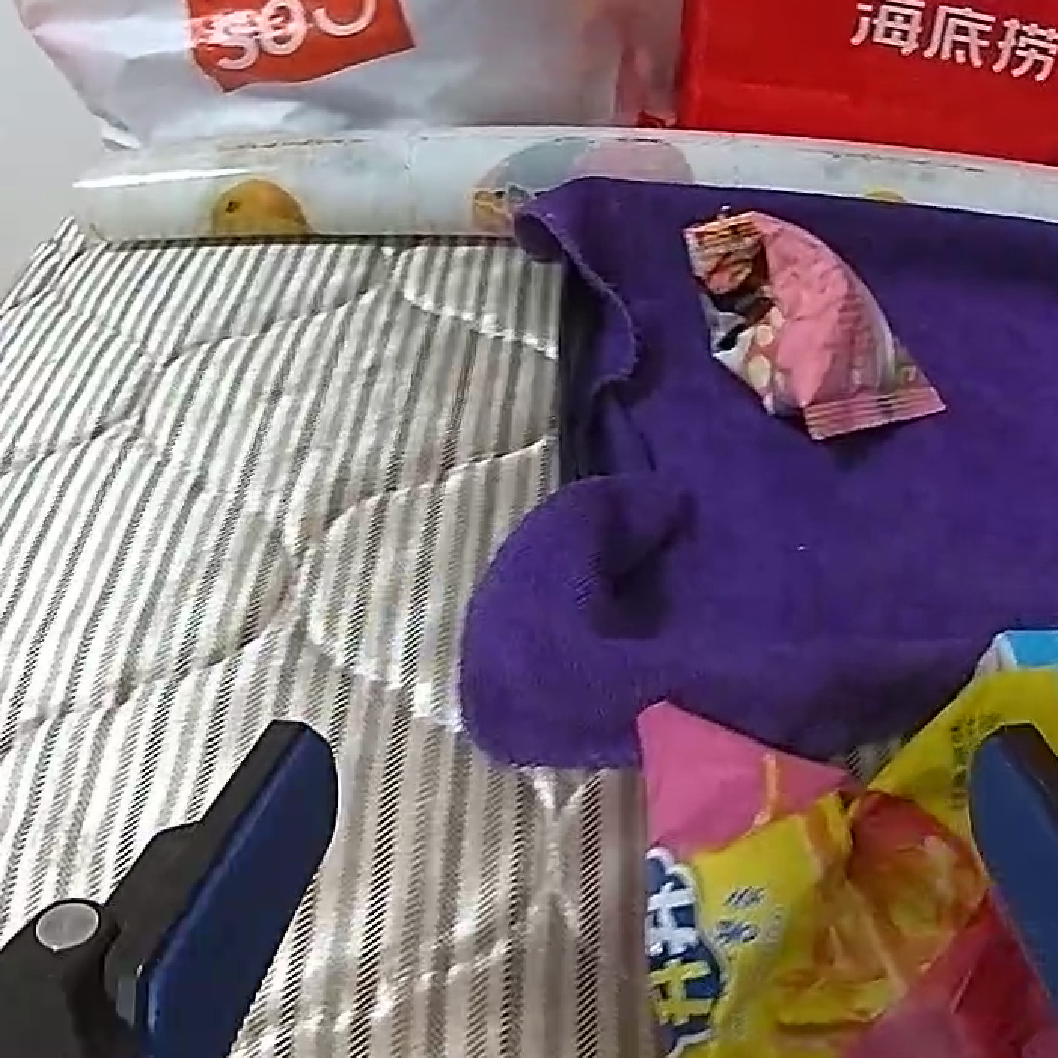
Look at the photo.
Answer: to be horizontally centred in the photo, the purple towel @ (782, 585) moves left.
In this shot, the vertical image direction of the pink foil snack packet @ (799, 327) with respect to the purple towel @ (782, 585) is up.
